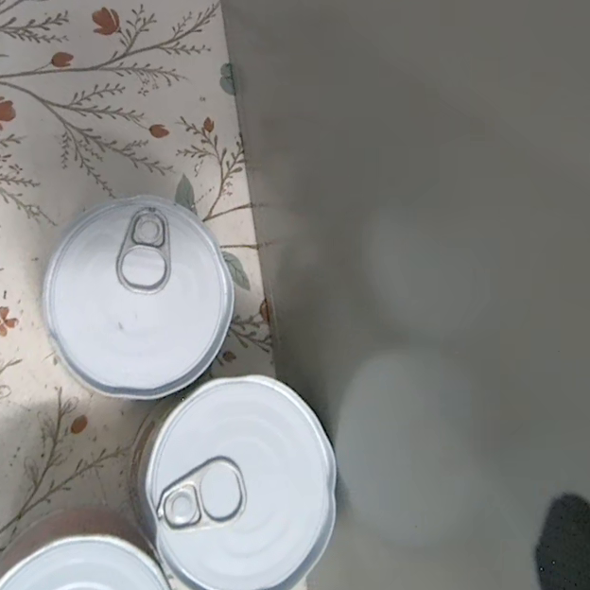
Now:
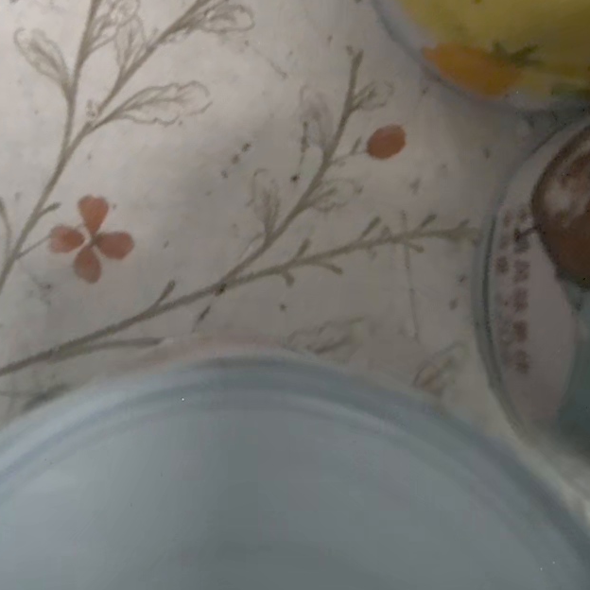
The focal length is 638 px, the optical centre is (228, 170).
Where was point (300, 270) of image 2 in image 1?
[51, 495]
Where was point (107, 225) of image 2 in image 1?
out of view
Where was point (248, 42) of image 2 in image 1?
[10, 400]
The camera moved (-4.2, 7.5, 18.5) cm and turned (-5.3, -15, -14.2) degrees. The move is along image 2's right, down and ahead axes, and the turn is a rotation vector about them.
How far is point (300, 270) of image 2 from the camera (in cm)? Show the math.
In image 1: (51, 495)
Lens distortion: small, but non-square pixels can throw off triangulation
Estimated depth ≈ 11.7 cm
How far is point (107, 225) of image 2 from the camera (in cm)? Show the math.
In image 1: out of view, so can't triangulate
Estimated depth ≈ 11.7 cm
